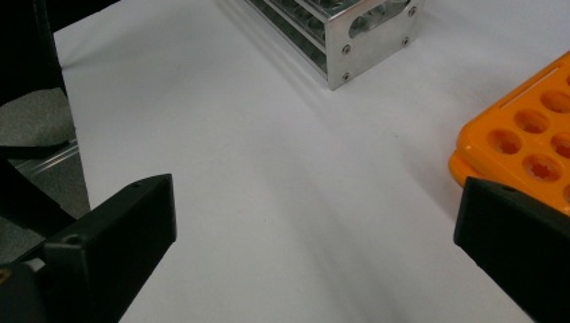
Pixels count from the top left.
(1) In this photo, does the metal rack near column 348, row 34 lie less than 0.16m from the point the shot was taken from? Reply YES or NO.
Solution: NO
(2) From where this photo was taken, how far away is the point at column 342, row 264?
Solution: It's about 0.200m away.
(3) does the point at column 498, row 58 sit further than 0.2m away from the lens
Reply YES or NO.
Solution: YES
